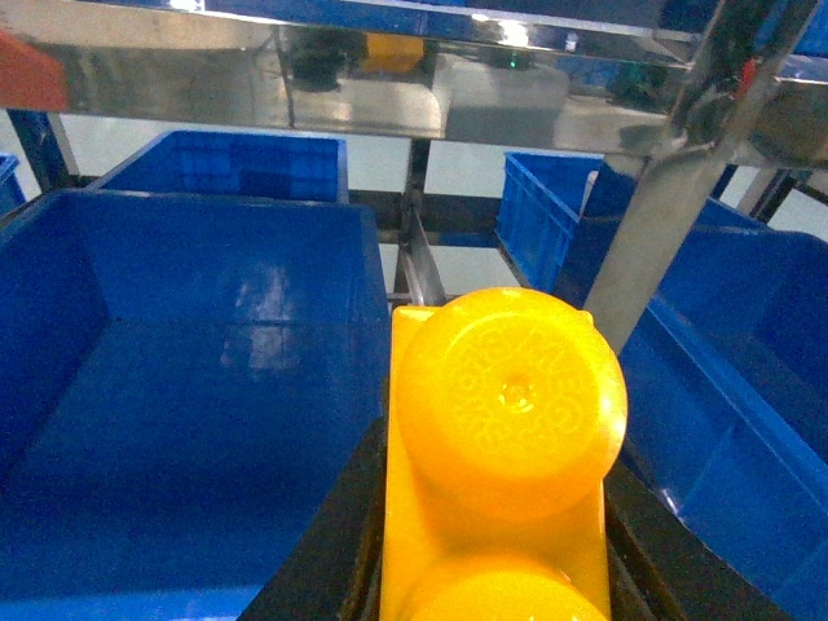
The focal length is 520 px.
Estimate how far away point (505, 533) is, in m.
0.069
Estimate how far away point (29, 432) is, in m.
0.491
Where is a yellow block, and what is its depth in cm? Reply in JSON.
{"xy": [498, 439], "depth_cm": 6.2}
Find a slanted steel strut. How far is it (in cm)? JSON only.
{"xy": [661, 207], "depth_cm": 23.9}
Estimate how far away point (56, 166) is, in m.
0.921
